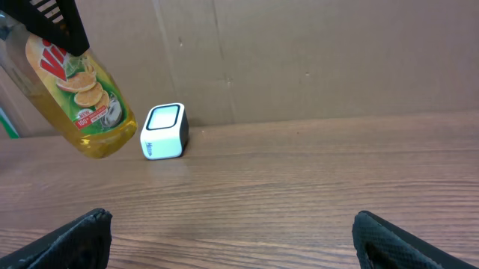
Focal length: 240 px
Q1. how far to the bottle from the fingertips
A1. 6.9 inches

